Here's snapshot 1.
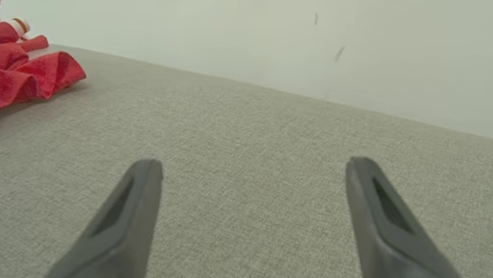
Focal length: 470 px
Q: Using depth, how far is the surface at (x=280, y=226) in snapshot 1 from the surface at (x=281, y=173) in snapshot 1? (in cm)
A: 6.0 cm
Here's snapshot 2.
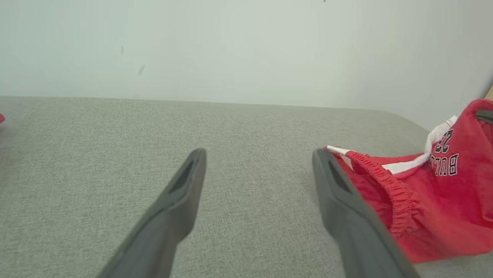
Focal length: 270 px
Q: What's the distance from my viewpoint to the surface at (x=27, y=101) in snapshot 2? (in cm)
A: 34.2 cm
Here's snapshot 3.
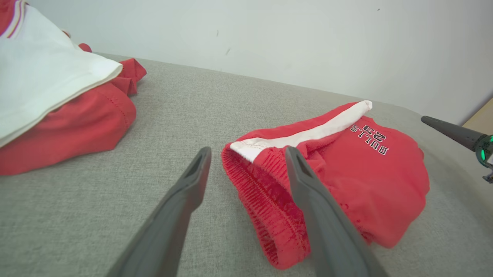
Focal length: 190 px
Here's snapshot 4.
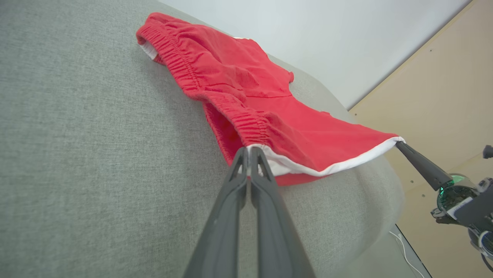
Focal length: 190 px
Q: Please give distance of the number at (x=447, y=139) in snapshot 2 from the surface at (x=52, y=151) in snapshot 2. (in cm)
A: 41.4 cm
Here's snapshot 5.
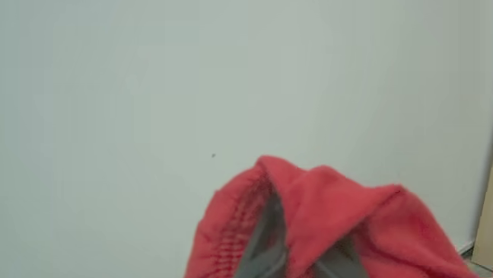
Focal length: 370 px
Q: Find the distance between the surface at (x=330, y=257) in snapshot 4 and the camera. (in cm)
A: 19.5 cm
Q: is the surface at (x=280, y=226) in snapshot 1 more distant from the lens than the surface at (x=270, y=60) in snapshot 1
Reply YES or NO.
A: NO
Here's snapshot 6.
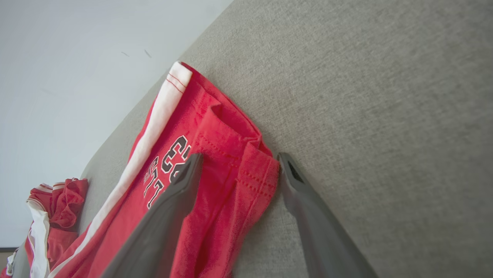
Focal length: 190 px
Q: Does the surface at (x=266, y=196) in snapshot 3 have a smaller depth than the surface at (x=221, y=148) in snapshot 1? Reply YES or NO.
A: YES
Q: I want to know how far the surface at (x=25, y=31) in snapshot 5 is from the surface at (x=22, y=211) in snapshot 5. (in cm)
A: 16.1 cm
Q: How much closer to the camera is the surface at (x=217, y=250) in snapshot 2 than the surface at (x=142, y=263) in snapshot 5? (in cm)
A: 20.2 cm
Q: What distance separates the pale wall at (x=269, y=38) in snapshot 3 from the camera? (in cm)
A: 47.0 cm
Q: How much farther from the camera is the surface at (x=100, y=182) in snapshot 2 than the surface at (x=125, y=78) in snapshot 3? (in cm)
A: 5.1 cm
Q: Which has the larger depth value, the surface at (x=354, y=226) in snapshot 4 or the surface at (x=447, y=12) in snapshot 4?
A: the surface at (x=447, y=12) in snapshot 4
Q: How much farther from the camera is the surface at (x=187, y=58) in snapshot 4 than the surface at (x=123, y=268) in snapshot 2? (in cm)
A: 11.3 cm
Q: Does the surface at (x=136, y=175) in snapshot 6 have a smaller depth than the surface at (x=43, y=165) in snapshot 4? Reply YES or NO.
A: NO
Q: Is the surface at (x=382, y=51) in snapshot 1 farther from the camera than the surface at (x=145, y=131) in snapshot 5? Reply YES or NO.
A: YES
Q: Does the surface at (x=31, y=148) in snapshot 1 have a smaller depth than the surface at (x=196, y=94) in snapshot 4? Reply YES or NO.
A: NO
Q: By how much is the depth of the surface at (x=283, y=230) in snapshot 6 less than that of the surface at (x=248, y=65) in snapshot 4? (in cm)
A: 20.7 cm
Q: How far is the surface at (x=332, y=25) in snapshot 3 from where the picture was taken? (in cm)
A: 47.7 cm
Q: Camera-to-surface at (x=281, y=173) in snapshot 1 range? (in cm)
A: 30.1 cm
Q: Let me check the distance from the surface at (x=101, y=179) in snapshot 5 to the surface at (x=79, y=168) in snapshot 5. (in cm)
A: 2.2 cm
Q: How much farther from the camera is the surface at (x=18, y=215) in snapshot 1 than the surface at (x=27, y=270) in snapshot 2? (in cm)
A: 10.1 cm
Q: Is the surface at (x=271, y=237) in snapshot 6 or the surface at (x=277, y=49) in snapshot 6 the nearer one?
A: the surface at (x=271, y=237) in snapshot 6
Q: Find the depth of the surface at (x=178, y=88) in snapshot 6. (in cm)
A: 15.5 cm
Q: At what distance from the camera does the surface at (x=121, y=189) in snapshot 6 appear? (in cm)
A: 18.1 cm
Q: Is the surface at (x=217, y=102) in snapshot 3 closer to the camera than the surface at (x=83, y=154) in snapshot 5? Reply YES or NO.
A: YES
